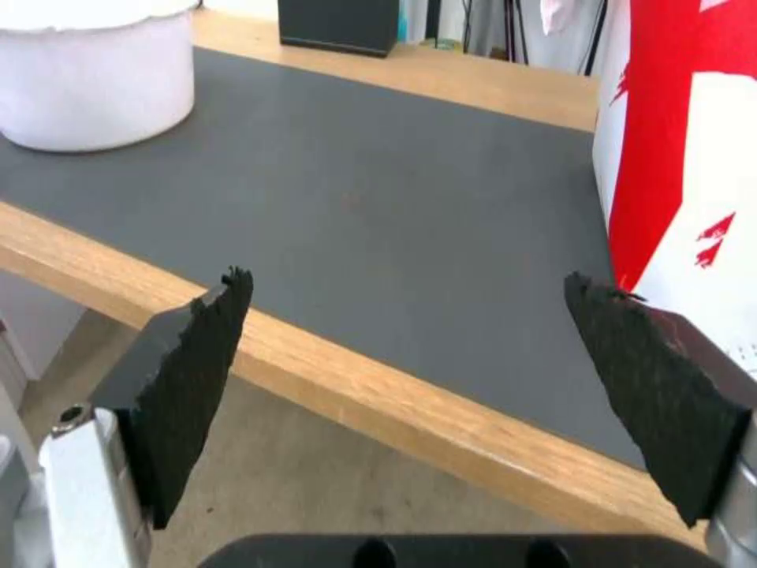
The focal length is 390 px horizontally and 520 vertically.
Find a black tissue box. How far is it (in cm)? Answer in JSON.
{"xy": [353, 26], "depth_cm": 68.3}
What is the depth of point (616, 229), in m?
0.28
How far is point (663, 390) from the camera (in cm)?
8.9
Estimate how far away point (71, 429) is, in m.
0.07
